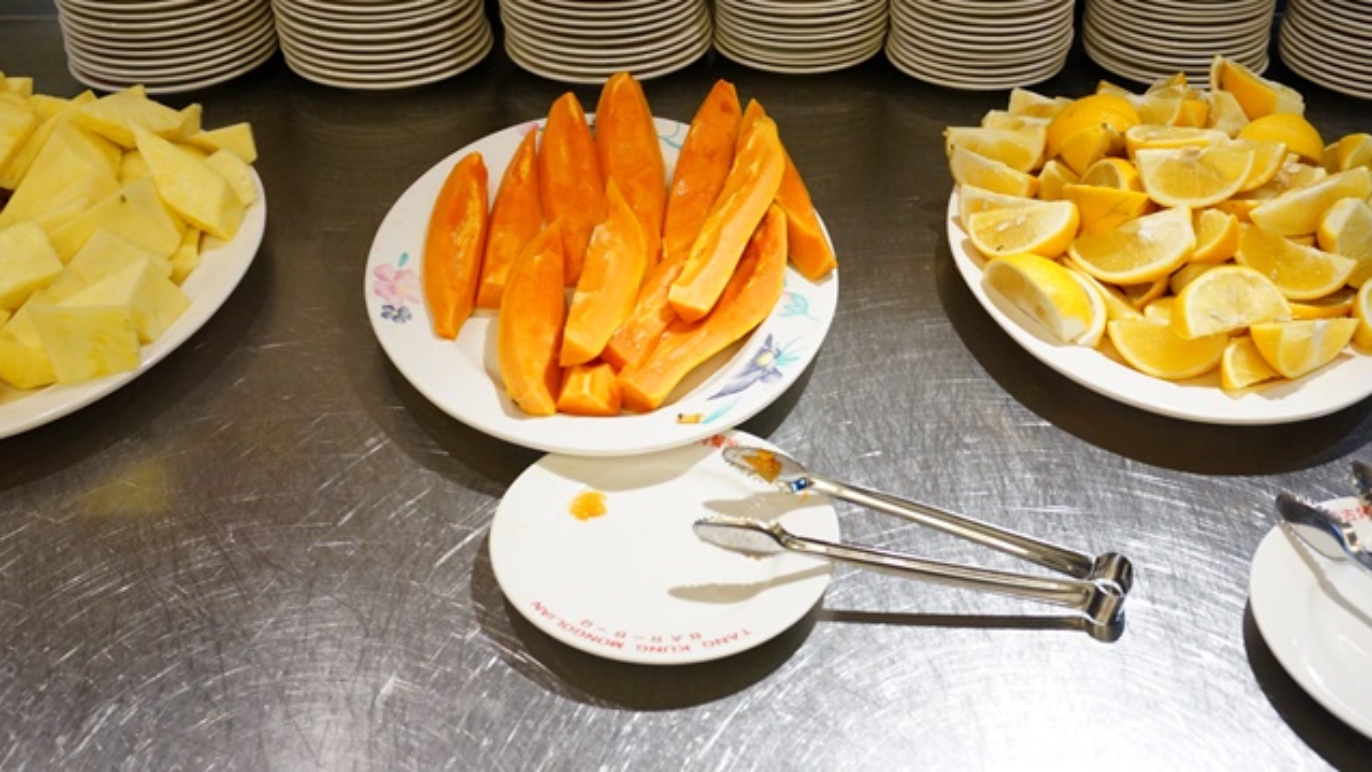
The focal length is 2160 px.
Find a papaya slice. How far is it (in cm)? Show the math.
Location: (730, 220)
Opposite edges: (684, 321), (775, 125)
Apparent span = √((775 - 684)² + (321 - 125)²) = 216 px
Actual span ≈ 13.3 cm
Distance from the camera = focal length · actual span / apparent span = 2160 · 13.3 / 216 = 133.0 cm
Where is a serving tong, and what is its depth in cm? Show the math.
Location: (794, 478)
Opposite edges: (699, 521), (1125, 594)
Apparent span = √((1125 - 699)² + (594 - 521)²) = 432 px
Actual span ≈ 23.5 cm
Distance from the camera = focal length · actual span / apparent span = 2160 · 23.5 / 432 = 117.5 cm
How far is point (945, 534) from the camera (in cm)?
121.3
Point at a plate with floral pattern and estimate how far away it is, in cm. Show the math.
Location: (566, 433)
Opposite edges: (364, 291), (794, 381)
Apparent span = √((794 - 364)² + (381 - 291)²) = 439 px
Actual span ≈ 25.8 cm
Distance from the camera = focal length · actual span / apparent span = 2160 · 25.8 / 439 = 126.9 cm
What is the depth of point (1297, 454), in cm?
127.1
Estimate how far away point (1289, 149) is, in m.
1.388
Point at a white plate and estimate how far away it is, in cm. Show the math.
Location: (1205, 388)
Opposite edges: (973, 293), (1368, 396)
Apparent span = √((1368 - 973)² + (396 - 293)²) = 408 px
Actual span ≈ 23.8 cm
Distance from the camera = focal length · actual span / apparent span = 2160 · 23.8 / 408 = 126.0 cm
